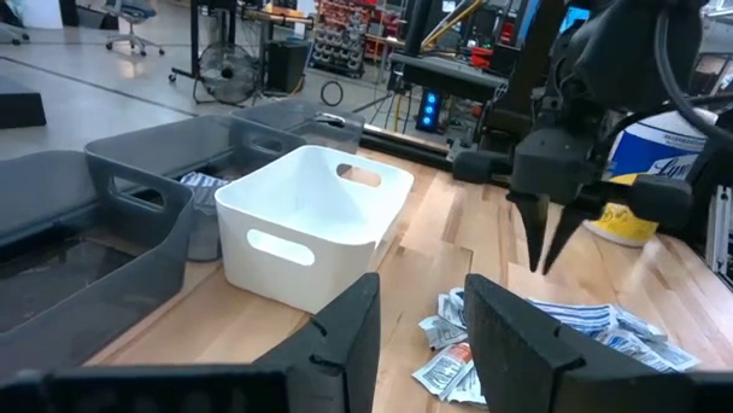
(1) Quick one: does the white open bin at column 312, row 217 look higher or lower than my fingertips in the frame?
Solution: The white open bin at column 312, row 217 is higher in the frame.
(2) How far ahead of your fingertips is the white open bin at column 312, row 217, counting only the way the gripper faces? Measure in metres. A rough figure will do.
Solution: Around 0.34 m forward.
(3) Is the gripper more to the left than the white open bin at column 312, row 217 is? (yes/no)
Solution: No.
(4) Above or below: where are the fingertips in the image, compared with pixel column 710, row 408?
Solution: The fingertips appear above pixel column 710, row 408 in the image.
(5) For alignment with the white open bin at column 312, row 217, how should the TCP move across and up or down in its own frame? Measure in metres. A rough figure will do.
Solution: Move 0.10 m left and 0.10 m down.
